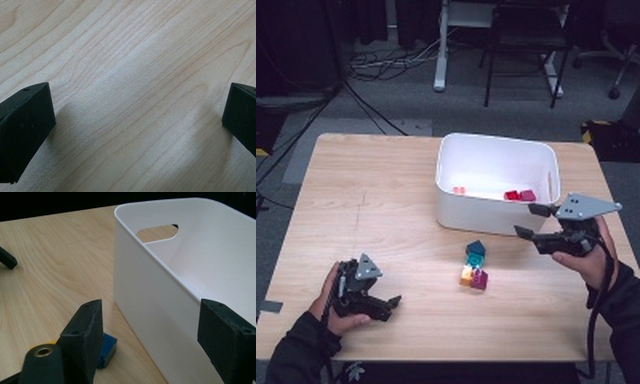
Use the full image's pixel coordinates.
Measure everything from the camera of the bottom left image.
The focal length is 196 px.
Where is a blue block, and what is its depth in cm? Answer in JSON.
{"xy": [107, 349], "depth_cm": 23.1}
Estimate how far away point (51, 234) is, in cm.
44.6
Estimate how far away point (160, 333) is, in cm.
20.7
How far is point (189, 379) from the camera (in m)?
0.186
